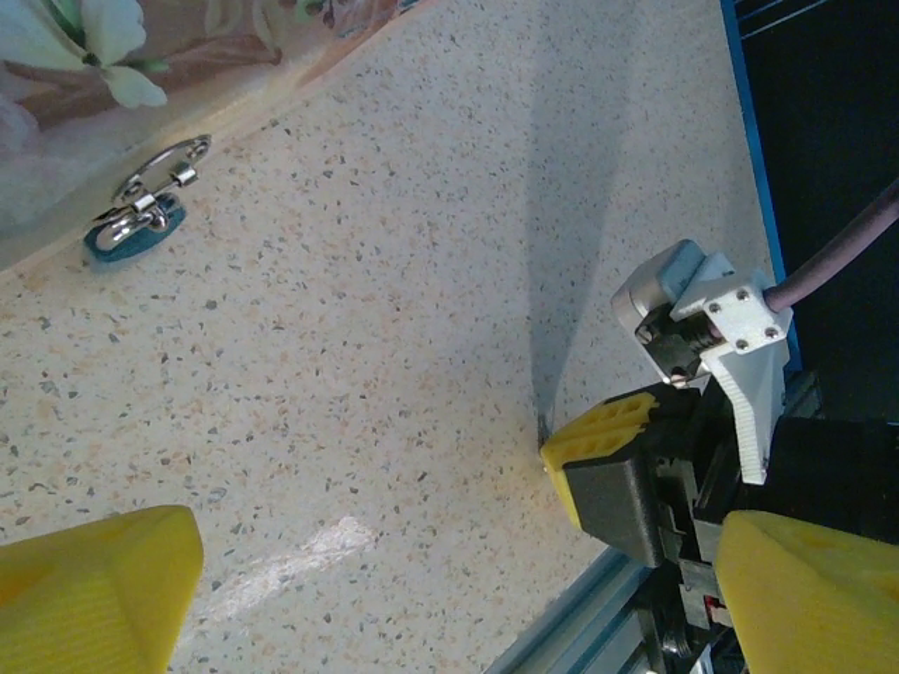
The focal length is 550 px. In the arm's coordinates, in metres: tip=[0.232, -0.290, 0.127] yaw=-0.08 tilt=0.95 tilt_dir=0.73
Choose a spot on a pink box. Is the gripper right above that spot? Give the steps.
Pink box: pixel (84, 84)
Where the gripper would land: (213, 481)
Gap right in the picture: about -0.056 m
Gap up in the picture: about 0.074 m
Picture right, in the arm's axes = (cos(yaw), sin(yaw)) = (cos(-0.08), sin(-0.08)) = (0.997, -0.080)
Picture up, in the arm's axes = (-sin(yaw), cos(yaw)) = (0.080, 0.997)
Move = gap right * picture right + gap up * picture up = -0.056 * (0.997, -0.080) + 0.074 * (0.080, 0.997) = (-0.050, 0.078) m
Target = tip + move = (0.232, -0.290) + (-0.050, 0.078) = (0.182, -0.212) m
Length of the move = sqrt((-0.050)^2 + 0.078^2) = 0.093 m
Lined up (within 0.02 m)? 0.093 >= 0.02, so no
